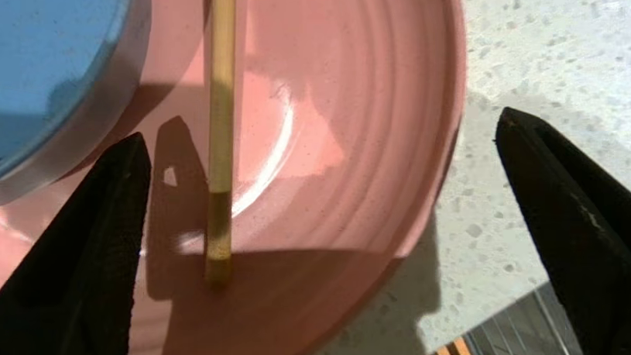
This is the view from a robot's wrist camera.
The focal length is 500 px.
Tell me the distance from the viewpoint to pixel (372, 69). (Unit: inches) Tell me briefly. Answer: Pixel (372, 69) has a depth from the camera of 5.9 inches.
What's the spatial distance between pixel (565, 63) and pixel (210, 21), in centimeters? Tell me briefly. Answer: From pixel (565, 63) to pixel (210, 21) it is 12.5 centimeters.
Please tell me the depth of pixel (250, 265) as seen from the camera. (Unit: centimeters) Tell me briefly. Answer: The estimated depth of pixel (250, 265) from the camera is 14.7 centimeters.
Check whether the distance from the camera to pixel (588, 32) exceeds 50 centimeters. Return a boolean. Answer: false
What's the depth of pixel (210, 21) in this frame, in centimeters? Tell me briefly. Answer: Looking through the camera, pixel (210, 21) is about 15.6 centimeters away.
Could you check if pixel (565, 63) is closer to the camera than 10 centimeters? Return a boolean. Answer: false
